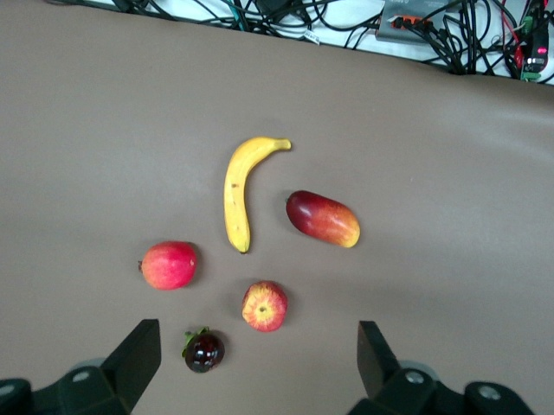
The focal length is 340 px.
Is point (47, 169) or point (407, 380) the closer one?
point (407, 380)

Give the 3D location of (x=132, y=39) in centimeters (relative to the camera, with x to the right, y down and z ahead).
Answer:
(-24.7, -28.8, 55.6)

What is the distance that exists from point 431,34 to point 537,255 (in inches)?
15.51

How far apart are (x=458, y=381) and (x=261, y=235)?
0.400 meters

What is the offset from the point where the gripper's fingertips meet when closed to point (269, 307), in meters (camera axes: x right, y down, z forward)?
(-0.004, 0.078, 0.324)

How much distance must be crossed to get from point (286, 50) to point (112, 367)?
543mm

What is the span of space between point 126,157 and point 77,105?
0.122m

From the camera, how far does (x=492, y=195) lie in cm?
54.1

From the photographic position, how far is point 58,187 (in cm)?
55.8

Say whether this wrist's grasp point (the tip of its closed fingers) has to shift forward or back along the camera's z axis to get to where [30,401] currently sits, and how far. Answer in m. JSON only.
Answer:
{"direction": "back", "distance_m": 0.066}

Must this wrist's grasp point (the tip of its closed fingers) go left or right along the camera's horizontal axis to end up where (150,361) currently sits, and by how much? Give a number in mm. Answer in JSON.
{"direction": "left", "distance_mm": 44}

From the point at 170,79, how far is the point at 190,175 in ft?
0.542

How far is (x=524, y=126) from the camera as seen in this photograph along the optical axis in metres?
0.540

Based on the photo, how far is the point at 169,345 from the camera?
0.555 m

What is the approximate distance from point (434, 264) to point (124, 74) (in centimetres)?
60.1

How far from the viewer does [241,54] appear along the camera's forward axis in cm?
55.2

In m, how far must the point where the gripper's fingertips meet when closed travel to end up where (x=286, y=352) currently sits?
0.422

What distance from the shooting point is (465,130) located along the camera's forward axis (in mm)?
542

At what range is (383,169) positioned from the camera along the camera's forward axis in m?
0.545

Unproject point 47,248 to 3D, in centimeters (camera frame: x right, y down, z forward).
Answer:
(-39.1, 6.3, 55.9)

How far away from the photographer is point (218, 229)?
1.812ft

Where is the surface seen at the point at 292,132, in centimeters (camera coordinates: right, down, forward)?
(2.0, -12.8, 54.9)

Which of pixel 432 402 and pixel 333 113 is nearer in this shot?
pixel 432 402

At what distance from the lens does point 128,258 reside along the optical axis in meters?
0.556
